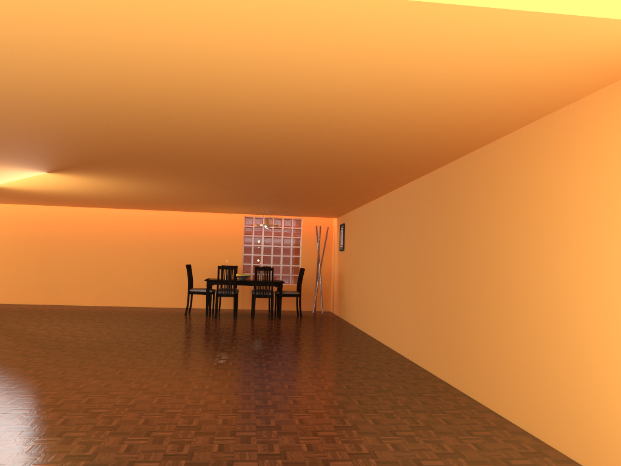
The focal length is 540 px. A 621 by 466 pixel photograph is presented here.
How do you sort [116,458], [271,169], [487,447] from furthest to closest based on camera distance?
1. [271,169]
2. [487,447]
3. [116,458]

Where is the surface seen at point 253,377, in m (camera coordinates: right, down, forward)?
(-0.44, 1.10, 4.11)

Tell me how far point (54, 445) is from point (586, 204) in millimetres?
2714

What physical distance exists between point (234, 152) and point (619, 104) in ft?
8.68

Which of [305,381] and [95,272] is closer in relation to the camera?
[305,381]

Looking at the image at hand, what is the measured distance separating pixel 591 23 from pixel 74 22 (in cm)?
179

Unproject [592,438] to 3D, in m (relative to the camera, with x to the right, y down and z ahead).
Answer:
(1.26, 0.92, 2.40)

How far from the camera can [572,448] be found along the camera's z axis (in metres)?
2.54

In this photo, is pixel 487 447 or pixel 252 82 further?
pixel 487 447

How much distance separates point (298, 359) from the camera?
493cm

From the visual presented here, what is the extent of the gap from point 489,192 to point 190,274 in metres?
6.23

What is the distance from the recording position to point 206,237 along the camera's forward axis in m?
9.86

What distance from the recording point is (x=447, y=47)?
204cm

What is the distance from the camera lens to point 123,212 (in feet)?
31.9

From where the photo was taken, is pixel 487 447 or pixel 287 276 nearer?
pixel 487 447

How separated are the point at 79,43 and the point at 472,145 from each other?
8.26ft

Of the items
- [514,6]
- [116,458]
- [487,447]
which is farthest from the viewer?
[487,447]

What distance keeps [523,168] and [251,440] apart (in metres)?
2.11

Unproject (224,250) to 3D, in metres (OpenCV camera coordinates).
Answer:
(-1.59, 0.33, 9.88)

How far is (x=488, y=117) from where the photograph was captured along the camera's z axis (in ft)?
9.69

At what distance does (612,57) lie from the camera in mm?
2081

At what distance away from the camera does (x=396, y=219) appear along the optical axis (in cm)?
577

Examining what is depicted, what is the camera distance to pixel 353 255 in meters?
8.08
